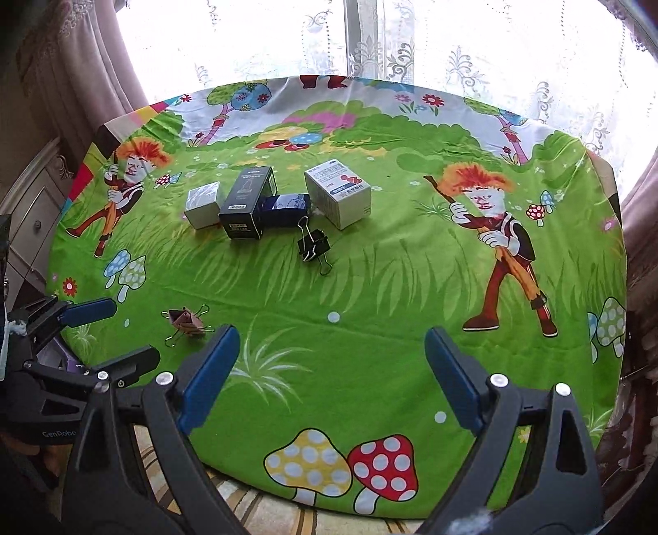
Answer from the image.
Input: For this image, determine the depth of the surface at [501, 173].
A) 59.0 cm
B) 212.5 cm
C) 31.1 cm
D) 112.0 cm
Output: C
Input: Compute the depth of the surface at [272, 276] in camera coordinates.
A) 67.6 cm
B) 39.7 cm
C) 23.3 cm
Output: C
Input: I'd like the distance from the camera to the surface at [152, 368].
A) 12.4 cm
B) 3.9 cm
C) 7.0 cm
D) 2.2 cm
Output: A
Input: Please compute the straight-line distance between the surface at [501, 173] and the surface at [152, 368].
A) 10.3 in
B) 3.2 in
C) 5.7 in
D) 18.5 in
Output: D
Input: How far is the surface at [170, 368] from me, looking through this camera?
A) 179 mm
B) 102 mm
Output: A
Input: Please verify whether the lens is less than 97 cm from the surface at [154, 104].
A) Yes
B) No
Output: A
